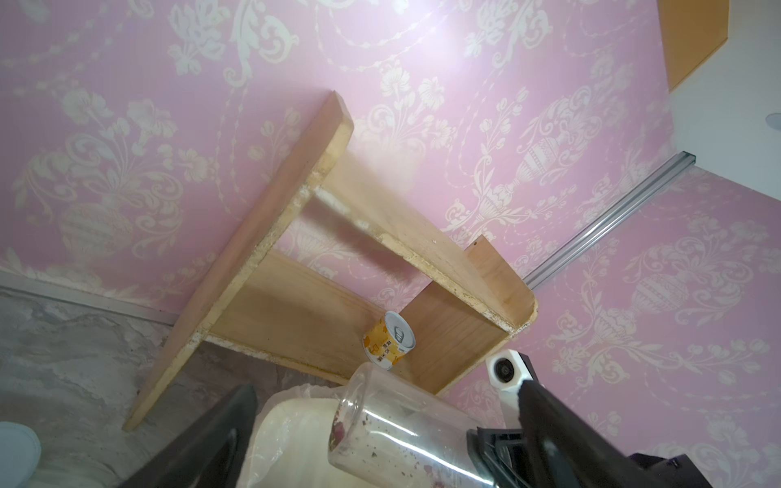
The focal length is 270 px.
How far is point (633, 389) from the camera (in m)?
0.596
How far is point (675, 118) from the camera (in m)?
0.650
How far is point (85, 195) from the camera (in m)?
0.380
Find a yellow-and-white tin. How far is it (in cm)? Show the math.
Position in the image: (389, 341)
Edge pixels: (374, 326), (403, 355)
Apparent size = √((403 − 374)² + (355 − 326)²) = 41 px
Real size ≈ 6.7 cm
Distance = focal length × real size ÷ apparent size = 270 × 6.7 ÷ 41 = 44.1 cm
